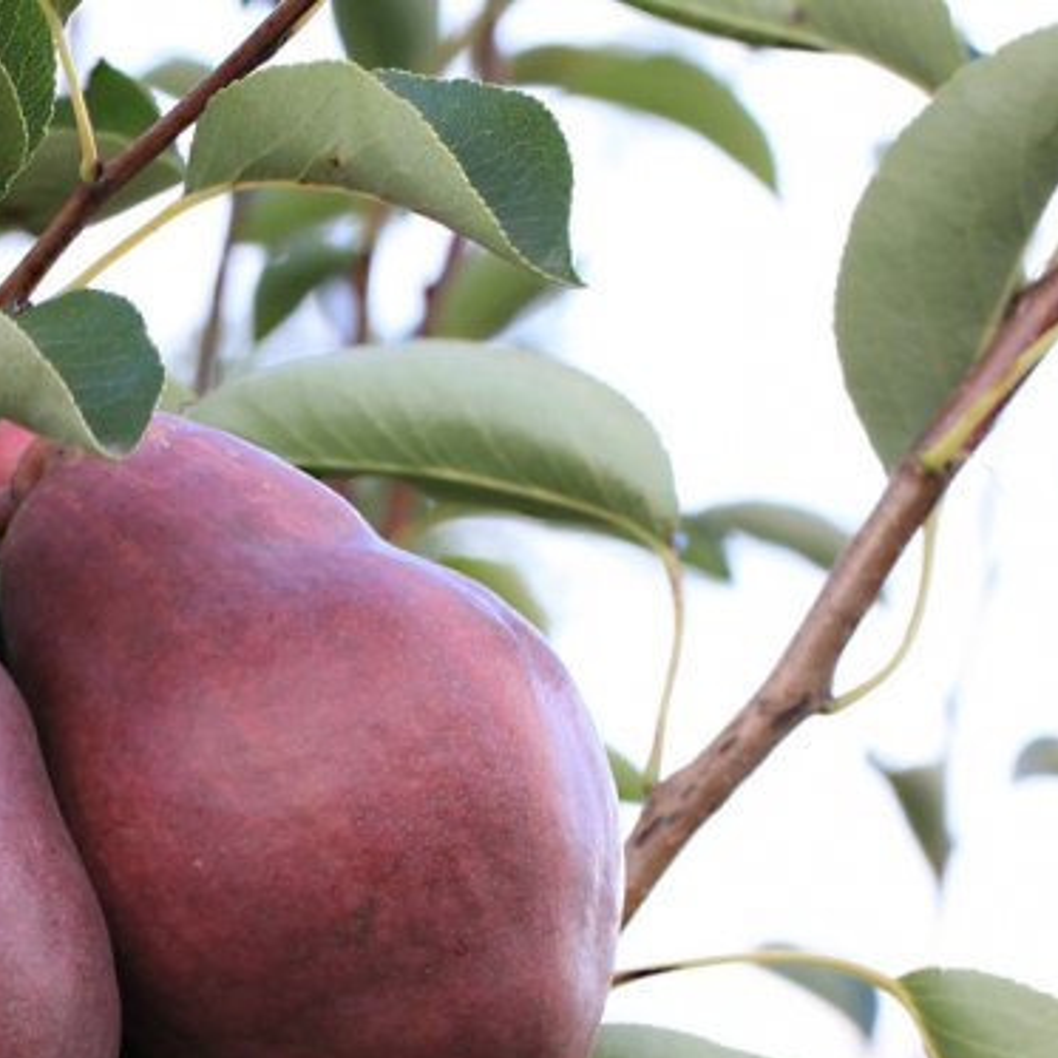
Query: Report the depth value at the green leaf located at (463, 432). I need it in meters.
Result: 0.61 m
